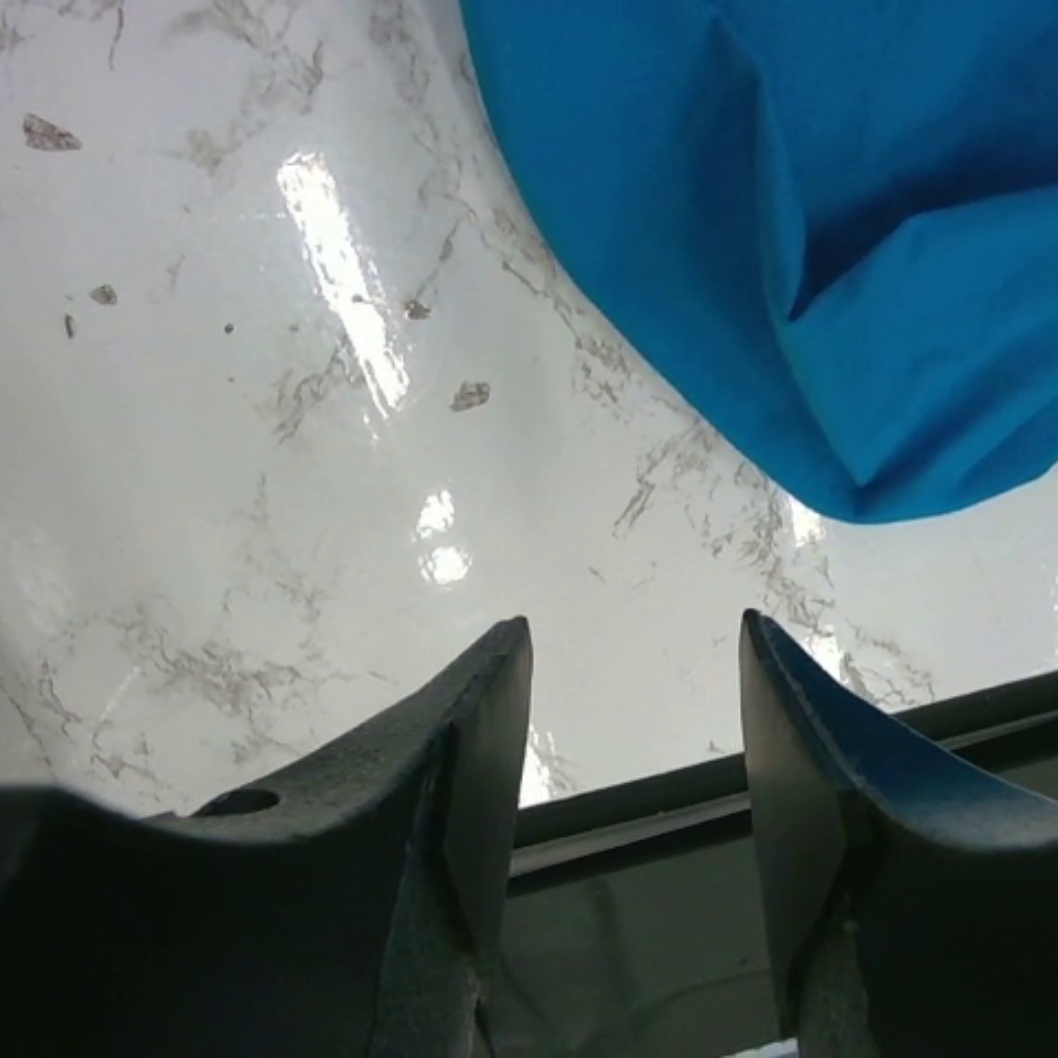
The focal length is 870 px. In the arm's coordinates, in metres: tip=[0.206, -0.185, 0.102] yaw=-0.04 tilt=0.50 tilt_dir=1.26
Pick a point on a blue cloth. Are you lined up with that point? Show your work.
Blue cloth: at (900, 232)
Spot straight below the gripper: (584, 469)
Error right in the picture ≈ 0.066 m
Error up in the picture ≈ 0.063 m
Picture right, in the arm's axes = (cos(yaw), sin(yaw)) = (cos(-0.04), sin(-0.04)) = (0.999, -0.040)
Picture up, in the arm's axes = (-sin(yaw), cos(yaw)) = (0.040, 0.999)
Move = error right × picture right + error up × picture up = 0.066 × (0.999, -0.040) + 0.063 × (0.040, 0.999) = (0.068, 0.060) m
New position = tip + move = (0.206, -0.185) + (0.068, 0.060) = (0.274, -0.125) m
Length of the move = √(0.068² + 0.060²) = 0.091 m
Lined up (within 0.02 m)? 0.091 ≥ 0.02, so no
